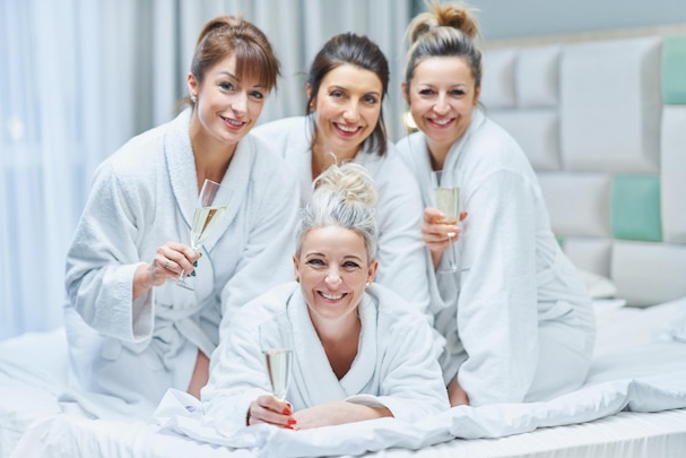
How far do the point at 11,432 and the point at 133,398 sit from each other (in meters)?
0.32

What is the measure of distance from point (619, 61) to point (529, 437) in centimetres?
195

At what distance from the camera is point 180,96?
4.07 meters

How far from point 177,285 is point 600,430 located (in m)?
1.05

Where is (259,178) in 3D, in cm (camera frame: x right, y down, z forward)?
(-23, -14, 256)

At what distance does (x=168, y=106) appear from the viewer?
395 centimetres

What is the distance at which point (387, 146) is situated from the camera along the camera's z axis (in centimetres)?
271

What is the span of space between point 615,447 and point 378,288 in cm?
66

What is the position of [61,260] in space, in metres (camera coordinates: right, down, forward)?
(-1.11, 0.13, 3.74)

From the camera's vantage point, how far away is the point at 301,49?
444cm

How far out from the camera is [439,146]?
272cm

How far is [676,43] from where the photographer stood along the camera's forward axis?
3361 millimetres

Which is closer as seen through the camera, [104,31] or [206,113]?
[206,113]

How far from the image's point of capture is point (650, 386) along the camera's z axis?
2199 millimetres

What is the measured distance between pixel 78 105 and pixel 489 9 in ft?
6.15

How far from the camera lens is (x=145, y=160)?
242 cm

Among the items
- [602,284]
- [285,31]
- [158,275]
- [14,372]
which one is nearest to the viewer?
[158,275]

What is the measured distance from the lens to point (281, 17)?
4.29 m

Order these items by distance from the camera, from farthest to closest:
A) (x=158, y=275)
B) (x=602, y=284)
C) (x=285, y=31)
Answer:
(x=285, y=31) → (x=602, y=284) → (x=158, y=275)

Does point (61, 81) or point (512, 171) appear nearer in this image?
point (512, 171)

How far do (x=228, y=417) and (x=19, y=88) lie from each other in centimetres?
212

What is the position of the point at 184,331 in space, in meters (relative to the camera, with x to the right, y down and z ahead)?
(-0.43, 0.28, 2.56)

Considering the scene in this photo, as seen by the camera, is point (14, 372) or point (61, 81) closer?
point (14, 372)
